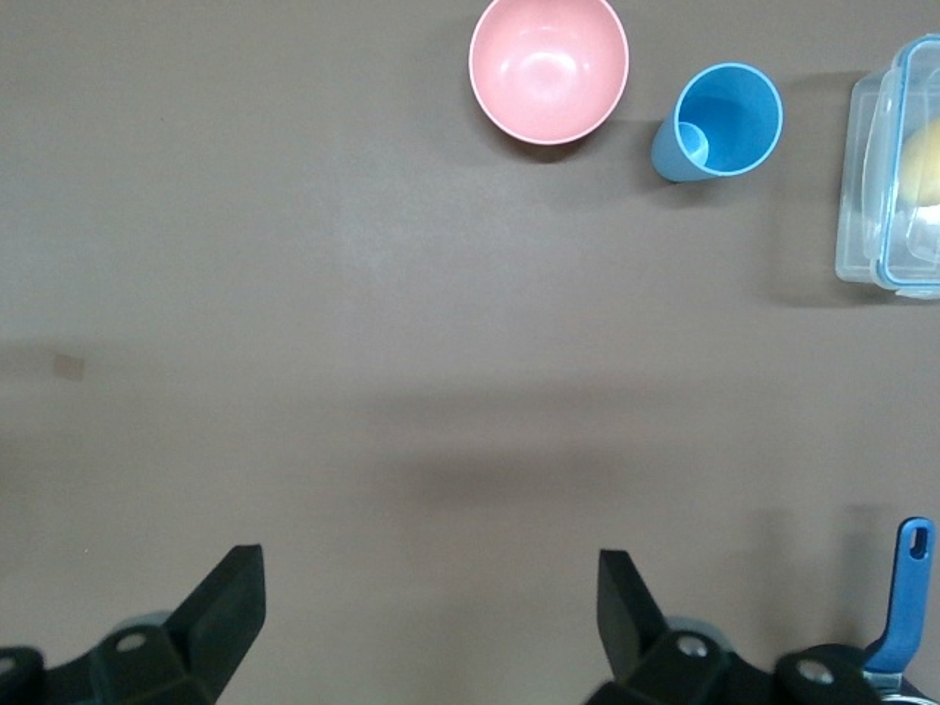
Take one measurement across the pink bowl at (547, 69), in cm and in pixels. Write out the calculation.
Actual size ≈ 13.6 cm
Edge pixels: (469, 72), (627, 72)
Size in pixels = 627 - 469 = 158 px
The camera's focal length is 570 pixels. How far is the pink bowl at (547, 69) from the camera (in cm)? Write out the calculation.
Depth = focal length * actual size / size in pixels = 570 * 13.6 / 158 = 49.1 cm
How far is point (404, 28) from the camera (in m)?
0.523
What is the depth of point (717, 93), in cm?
46.6
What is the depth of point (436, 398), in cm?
56.4
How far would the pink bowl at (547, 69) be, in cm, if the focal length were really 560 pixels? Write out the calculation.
Depth = focal length * actual size / size in pixels = 560 * 13.6 / 158 = 48.2 cm
